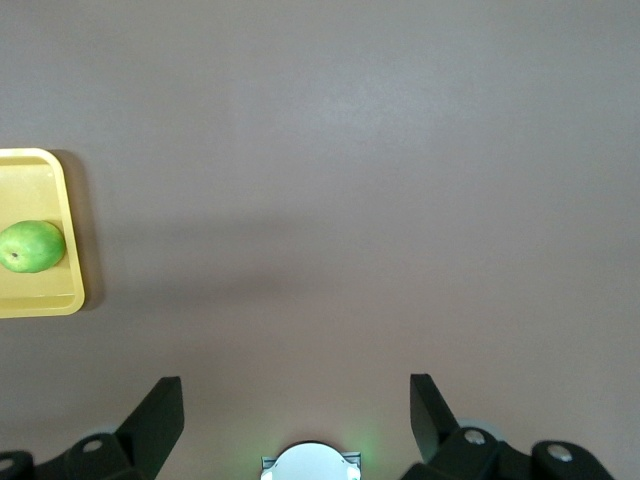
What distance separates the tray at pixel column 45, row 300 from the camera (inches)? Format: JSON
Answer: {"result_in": 25}
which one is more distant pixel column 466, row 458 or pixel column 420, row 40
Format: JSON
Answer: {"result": "pixel column 420, row 40"}
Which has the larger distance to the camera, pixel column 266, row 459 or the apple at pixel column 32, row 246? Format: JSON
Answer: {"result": "pixel column 266, row 459"}
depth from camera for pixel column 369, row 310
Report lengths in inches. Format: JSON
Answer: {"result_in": 26}
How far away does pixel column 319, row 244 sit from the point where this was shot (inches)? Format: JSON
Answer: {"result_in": 25}
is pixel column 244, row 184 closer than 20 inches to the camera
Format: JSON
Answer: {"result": false}
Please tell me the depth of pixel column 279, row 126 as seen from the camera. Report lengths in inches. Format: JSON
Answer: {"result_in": 24}
